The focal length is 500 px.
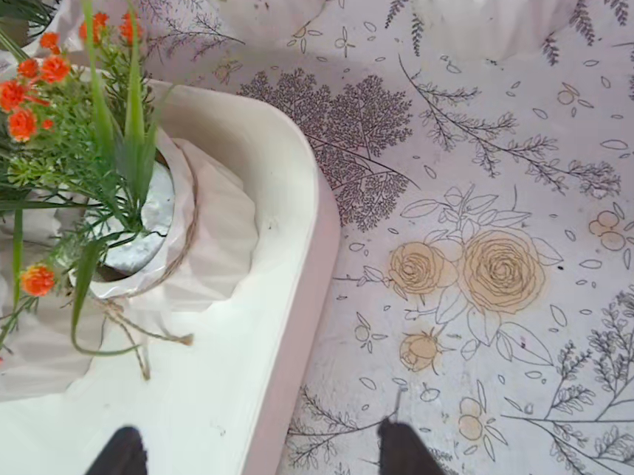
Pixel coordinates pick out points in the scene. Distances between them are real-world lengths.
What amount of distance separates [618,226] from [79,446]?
0.33 m

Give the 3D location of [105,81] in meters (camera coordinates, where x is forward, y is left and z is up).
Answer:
(0.176, 0.082, 0.056)

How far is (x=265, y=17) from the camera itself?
0.994 feet

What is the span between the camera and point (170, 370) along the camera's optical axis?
0.31m

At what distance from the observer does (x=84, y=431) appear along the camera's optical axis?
317 mm

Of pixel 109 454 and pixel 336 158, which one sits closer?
pixel 109 454

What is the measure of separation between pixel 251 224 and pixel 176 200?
0.07 metres

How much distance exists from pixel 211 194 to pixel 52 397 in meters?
0.19

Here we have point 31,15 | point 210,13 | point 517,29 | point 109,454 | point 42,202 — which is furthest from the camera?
point 210,13

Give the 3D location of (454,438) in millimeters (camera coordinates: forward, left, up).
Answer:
(263, -63, -89)

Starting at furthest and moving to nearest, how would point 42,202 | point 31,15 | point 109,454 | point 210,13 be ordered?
1. point 210,13
2. point 31,15
3. point 42,202
4. point 109,454

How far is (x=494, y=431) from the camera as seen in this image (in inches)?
10.19

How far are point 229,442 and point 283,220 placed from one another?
12.0 centimetres

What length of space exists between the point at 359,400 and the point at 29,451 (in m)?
0.23

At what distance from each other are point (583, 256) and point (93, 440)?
29.7cm

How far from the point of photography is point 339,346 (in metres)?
0.28

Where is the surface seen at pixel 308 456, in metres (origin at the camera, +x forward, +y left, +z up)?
(0.279, 0.007, -0.106)

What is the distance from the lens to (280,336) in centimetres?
21.2

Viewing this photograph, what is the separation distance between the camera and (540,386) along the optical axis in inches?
10.11

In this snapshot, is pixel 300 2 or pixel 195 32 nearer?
pixel 300 2

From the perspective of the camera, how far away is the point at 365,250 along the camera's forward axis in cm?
29.0

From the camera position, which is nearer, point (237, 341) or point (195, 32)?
point (237, 341)

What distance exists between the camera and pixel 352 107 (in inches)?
12.11
